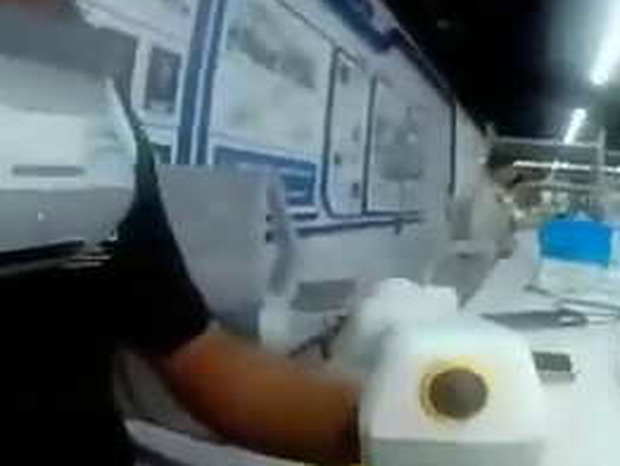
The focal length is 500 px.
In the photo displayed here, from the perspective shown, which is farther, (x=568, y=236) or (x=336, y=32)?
(x=336, y=32)

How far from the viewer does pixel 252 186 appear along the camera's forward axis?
129.3 cm

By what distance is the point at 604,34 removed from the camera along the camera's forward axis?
3.468m

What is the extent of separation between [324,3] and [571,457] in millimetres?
2733

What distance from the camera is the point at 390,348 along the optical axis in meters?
0.189

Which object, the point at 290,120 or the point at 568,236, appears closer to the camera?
the point at 568,236

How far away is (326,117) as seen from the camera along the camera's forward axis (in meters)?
2.860

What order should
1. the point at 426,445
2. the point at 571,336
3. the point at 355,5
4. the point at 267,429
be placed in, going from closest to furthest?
the point at 426,445
the point at 267,429
the point at 571,336
the point at 355,5

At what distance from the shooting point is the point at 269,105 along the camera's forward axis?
7.606ft

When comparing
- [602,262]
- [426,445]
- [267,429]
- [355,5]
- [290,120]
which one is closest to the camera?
[426,445]

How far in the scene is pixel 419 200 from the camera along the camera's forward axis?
4543mm

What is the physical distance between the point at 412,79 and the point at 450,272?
6.430ft

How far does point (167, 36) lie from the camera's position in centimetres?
163.7

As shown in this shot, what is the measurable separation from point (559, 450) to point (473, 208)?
2.677 metres

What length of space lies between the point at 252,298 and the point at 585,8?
11.547ft

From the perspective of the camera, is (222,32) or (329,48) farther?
(329,48)

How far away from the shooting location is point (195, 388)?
383 mm

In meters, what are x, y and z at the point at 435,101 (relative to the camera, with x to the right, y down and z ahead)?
(1.201, -1.312, 4.757)

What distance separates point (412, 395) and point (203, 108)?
1856mm

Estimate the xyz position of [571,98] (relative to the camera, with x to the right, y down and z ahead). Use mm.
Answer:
(2814, -1532, 4891)

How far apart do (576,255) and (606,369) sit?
863mm

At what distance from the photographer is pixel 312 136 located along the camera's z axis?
2740mm

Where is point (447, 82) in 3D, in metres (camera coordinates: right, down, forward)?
(1.383, -1.594, 4.979)
